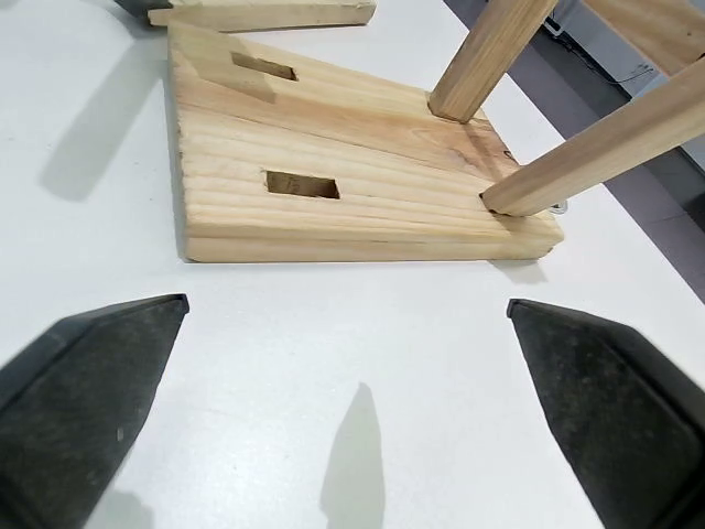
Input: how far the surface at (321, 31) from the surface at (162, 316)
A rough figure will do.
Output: Approximately 313mm.
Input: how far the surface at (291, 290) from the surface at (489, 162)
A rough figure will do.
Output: Approximately 176mm.
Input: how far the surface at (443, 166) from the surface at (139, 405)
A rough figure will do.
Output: Approximately 200mm.
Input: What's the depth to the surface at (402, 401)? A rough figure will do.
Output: Approximately 146mm.
